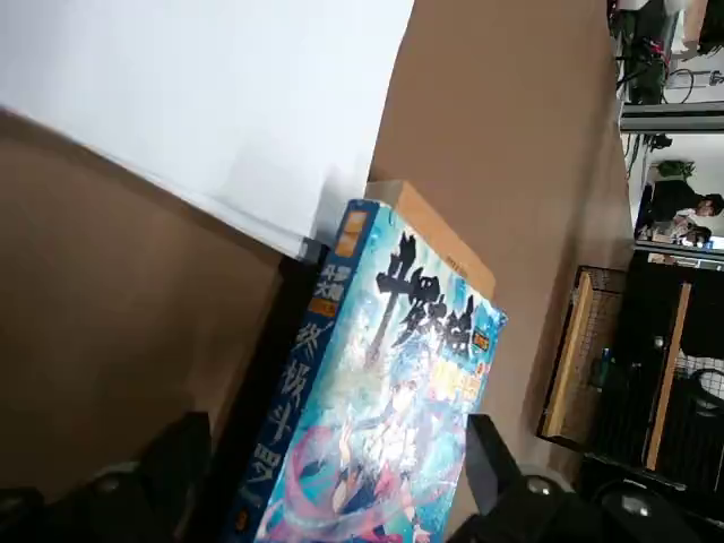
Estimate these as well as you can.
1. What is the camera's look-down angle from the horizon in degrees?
Roughly 34°
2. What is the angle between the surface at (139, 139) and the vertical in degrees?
Roughly 90°
